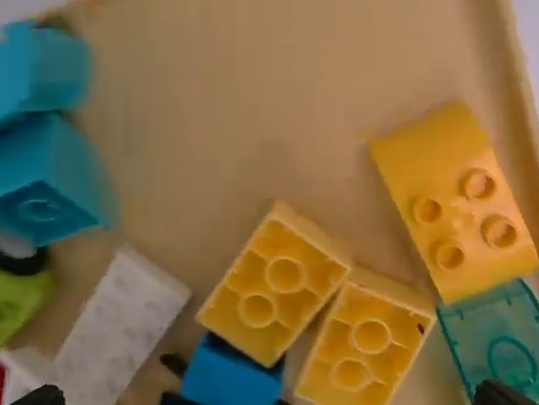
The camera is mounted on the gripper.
1. I need the width of the orange-yellow block near (x=455, y=200). Round it. Say it as you would aloud.
Three centimetres
2. What length does the orange-yellow block near (x=455, y=200) have? Round it. Say it as you would aloud.
Six centimetres
3. how far apart the orange-yellow block near (x=455, y=200) and the small blue block near (x=235, y=381)
Round it. Say it as you would aloud.
Nine centimetres
